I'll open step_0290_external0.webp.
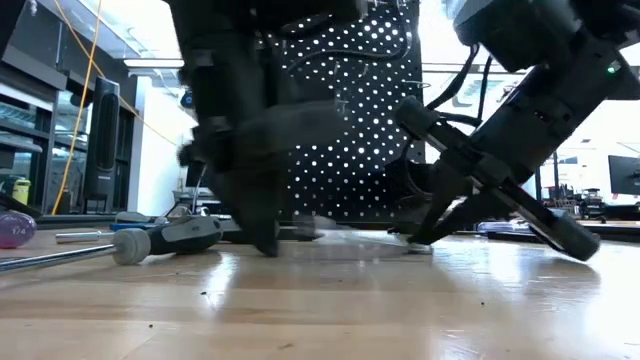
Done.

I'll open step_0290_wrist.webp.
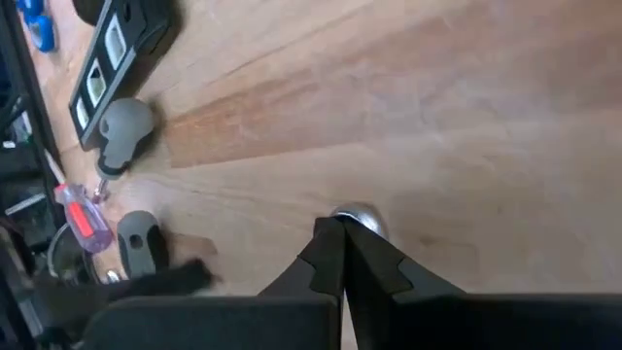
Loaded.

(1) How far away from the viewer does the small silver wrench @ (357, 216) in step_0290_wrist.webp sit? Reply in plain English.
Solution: Relative to the camera, the small silver wrench @ (357, 216) in step_0290_wrist.webp sits at a depth of 0.102 m.
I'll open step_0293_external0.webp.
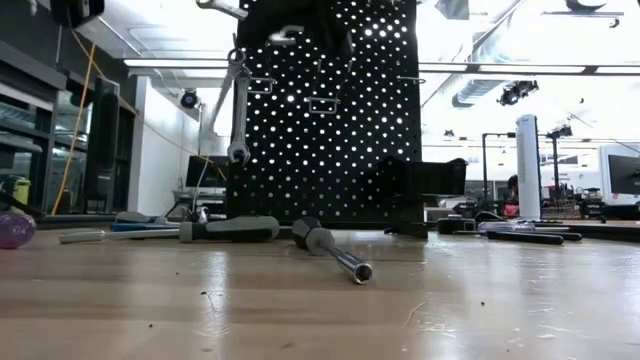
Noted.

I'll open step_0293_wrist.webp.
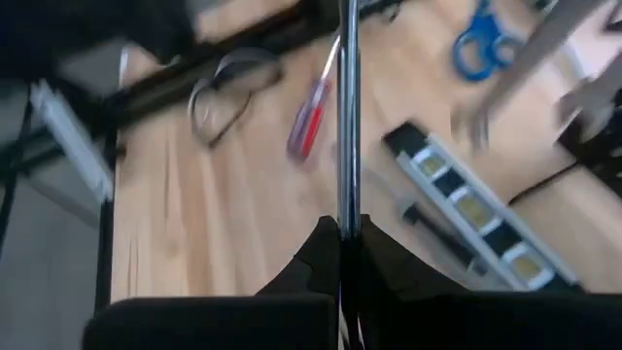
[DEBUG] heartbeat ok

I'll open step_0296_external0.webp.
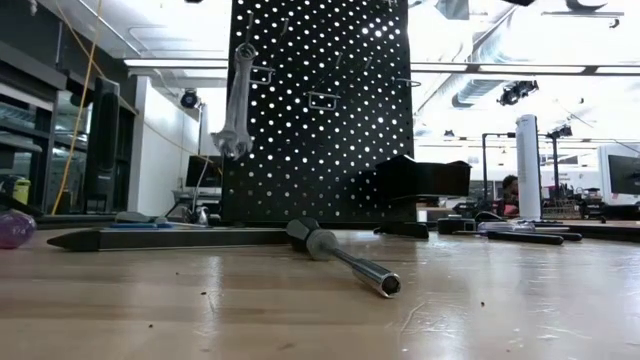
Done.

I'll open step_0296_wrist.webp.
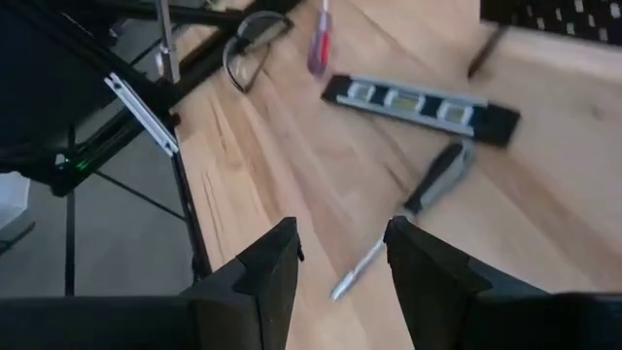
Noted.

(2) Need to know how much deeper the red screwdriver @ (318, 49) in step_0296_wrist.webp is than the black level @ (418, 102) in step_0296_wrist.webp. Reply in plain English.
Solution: The red screwdriver @ (318, 49) in step_0296_wrist.webp is farther from the camera than the black level @ (418, 102) in step_0296_wrist.webp by 0.082 m.
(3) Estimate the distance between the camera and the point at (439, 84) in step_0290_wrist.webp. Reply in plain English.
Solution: The range from the camera to the point at (439, 84) in step_0290_wrist.webp is 0.079 m.
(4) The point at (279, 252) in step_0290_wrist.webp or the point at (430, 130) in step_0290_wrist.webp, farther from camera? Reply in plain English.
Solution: Depth comparison of the point at (279, 252) in step_0290_wrist.webp and the point at (430, 130) in step_0290_wrist.webp: the farther is the point at (279, 252) in step_0290_wrist.webp.
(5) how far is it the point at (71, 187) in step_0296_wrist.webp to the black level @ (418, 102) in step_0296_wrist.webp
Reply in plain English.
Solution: Between the point at (71, 187) in step_0296_wrist.webp and the black level @ (418, 102) in step_0296_wrist.webp, the distance is 0.632 m.
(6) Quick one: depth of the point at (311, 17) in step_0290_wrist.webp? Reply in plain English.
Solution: By my estimate, the point at (311, 17) in step_0290_wrist.webp is 0.098 m from the camera.
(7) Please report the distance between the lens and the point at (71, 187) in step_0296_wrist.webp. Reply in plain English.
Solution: The image puts the point at (71, 187) in step_0296_wrist.webp at a depth of 0.588 m.
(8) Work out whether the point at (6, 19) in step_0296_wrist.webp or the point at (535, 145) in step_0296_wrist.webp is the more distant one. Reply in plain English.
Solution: Between the point at (6, 19) in step_0296_wrist.webp and the point at (535, 145) in step_0296_wrist.webp, the greater distance from the camera belongs to the point at (6, 19) in step_0296_wrist.webp.
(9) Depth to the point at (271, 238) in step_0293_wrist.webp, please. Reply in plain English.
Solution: Relative to the camera, the point at (271, 238) in step_0293_wrist.webp sits at a depth of 0.327 m.
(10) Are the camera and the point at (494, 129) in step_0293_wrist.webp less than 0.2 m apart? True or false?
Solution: False
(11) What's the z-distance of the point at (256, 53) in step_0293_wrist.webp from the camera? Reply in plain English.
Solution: Measured from the camera, the point at (256, 53) in step_0293_wrist.webp is 0.419 m away.
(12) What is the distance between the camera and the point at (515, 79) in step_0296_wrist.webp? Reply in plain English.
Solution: The point at (515, 79) in step_0296_wrist.webp has a depth from the camera of 0.328 m.
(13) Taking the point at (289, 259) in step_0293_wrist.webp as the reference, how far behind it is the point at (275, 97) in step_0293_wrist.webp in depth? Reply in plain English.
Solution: Relative to the camera, the point at (275, 97) in step_0293_wrist.webp is deeper than the point at (289, 259) in step_0293_wrist.webp by 0.098 m.
